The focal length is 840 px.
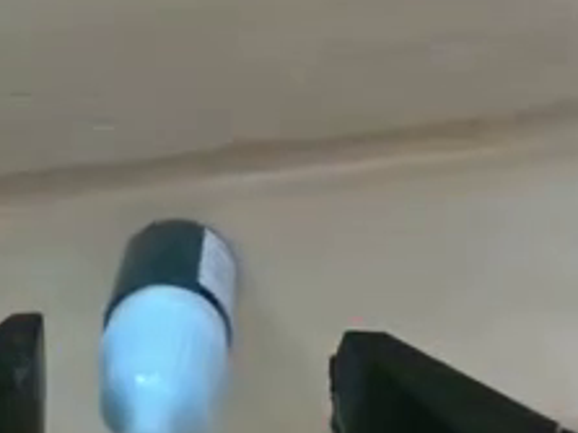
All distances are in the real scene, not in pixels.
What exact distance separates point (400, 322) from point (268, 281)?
24mm

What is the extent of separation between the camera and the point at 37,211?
13.8 cm

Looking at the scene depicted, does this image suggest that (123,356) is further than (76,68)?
No

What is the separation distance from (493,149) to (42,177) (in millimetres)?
72

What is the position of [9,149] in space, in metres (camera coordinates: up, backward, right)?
(0.011, -0.133, -0.046)

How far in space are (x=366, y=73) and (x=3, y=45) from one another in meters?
0.06

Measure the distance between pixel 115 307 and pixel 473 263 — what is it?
6.0 cm

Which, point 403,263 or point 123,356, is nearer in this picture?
point 123,356

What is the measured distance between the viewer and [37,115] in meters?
0.13

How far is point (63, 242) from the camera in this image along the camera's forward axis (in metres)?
0.14

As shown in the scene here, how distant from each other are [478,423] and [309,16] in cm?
6.9

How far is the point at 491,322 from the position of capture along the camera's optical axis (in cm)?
15.0

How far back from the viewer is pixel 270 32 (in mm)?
129

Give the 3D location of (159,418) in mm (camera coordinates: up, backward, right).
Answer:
(-25, -104, -16)

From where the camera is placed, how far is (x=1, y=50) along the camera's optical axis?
127 millimetres

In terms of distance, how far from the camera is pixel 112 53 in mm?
128

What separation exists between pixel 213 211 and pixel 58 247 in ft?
0.09

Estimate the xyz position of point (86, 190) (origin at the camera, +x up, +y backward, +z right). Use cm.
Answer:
(0.4, -13.7, -3.4)

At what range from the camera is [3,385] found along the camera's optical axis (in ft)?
0.26

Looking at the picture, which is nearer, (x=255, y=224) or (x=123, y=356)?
(x=123, y=356)

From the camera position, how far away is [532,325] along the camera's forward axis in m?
0.15

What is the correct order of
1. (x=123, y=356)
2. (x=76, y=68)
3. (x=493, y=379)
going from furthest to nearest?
(x=493, y=379) > (x=76, y=68) > (x=123, y=356)

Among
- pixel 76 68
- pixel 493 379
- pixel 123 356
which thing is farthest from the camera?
pixel 493 379
